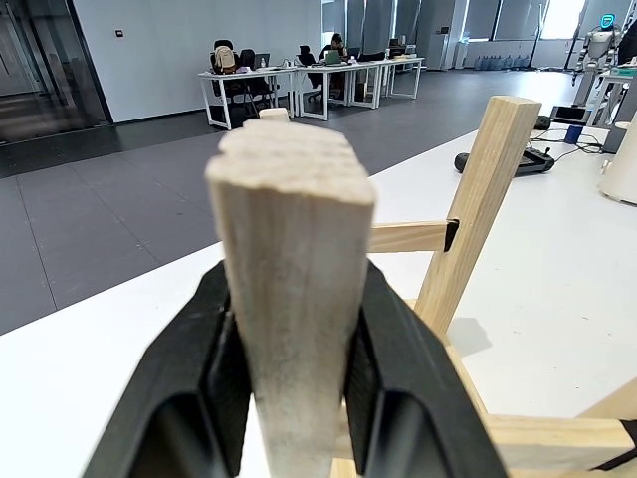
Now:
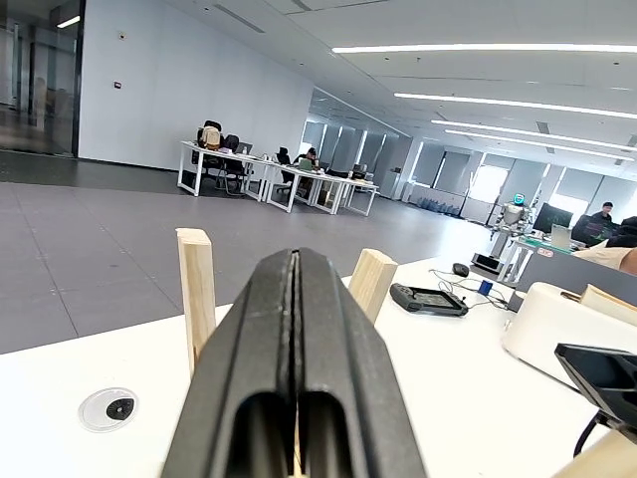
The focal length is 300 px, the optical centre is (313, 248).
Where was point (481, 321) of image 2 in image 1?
[571, 171]
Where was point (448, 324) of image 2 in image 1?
[531, 183]
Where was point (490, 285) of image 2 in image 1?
[579, 130]
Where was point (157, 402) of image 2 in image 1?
hidden
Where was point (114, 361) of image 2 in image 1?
hidden
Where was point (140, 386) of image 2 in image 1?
hidden
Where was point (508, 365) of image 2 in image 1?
[609, 212]
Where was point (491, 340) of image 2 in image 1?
[585, 189]
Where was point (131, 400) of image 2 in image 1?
hidden
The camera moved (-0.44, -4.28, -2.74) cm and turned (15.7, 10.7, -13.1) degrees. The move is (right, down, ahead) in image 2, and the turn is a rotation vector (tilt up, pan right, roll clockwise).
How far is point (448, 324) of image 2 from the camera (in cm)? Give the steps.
Same point in image 1: (531, 183)
Lens distortion: small
With the camera's turn undone = (531, 183) rotated by (-15.7, -10.7, 13.1) degrees = (454, 308)
Disparity in y = 308 - 324 = -16 px
Pixels from centre = 308 - 248 = 60 px
Depth = (focal length · move down - pixels from centre · move ahead) / disparity = (300 · (-4.28) - 60 · (-2.74)) / (-16) = (-1284 - (-164.4)) / (-16) = -1119.6 / (-16) = 70.0 cm
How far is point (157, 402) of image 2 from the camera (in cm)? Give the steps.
Same point in image 1: hidden, so can't triangulate
Depth ≈ 31.2 cm
